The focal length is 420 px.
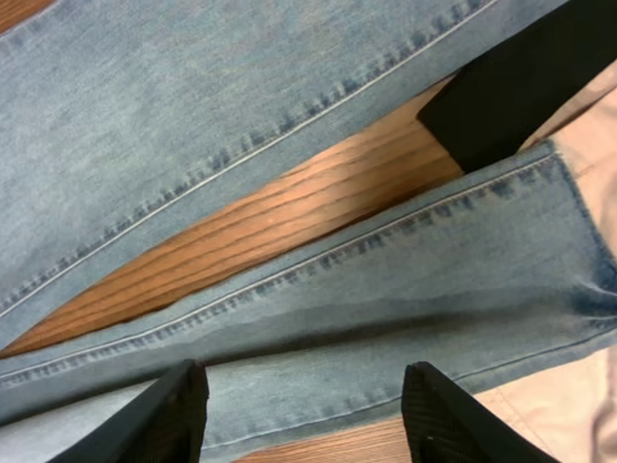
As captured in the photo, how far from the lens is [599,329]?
0.828ft

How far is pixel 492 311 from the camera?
0.897 feet

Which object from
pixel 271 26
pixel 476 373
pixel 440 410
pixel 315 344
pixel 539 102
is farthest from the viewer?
pixel 315 344

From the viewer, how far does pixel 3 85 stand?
11.38 inches

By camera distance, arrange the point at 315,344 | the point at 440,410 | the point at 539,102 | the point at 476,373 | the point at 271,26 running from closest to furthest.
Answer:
the point at 440,410
the point at 539,102
the point at 271,26
the point at 476,373
the point at 315,344

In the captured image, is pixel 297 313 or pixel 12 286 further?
pixel 12 286

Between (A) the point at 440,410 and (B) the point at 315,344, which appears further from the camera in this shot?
(B) the point at 315,344

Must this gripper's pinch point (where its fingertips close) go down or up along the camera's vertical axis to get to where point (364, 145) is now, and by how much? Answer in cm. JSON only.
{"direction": "up", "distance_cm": 8.9}

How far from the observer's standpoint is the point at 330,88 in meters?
0.258

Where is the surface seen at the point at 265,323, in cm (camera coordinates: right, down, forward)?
(-3.2, 6.9, 31.1)

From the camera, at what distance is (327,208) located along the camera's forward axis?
281mm

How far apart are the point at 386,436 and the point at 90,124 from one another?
317mm

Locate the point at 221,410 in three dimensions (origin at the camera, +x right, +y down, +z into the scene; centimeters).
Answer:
(-6.7, 14.0, 32.3)

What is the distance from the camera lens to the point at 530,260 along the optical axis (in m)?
0.256

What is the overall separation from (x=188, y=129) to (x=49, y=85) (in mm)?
104

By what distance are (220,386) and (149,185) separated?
0.524ft

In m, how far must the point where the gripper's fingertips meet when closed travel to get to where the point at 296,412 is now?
0.243

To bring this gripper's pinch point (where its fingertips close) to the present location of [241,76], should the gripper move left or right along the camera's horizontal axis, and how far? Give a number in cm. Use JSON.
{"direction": "left", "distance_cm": 4.2}

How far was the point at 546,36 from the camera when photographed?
0.730 feet

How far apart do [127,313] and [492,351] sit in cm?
27.1

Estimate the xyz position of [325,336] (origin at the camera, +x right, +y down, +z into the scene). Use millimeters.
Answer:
(13, 77, 306)

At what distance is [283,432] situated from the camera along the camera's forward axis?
1.059ft

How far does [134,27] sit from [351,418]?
1.016ft

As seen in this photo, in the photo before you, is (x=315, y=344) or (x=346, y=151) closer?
(x=346, y=151)

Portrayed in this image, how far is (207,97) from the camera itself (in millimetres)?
272

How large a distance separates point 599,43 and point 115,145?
29.7 centimetres

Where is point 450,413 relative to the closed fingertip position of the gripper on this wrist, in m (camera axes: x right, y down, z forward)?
(0.025, -0.004, -0.024)
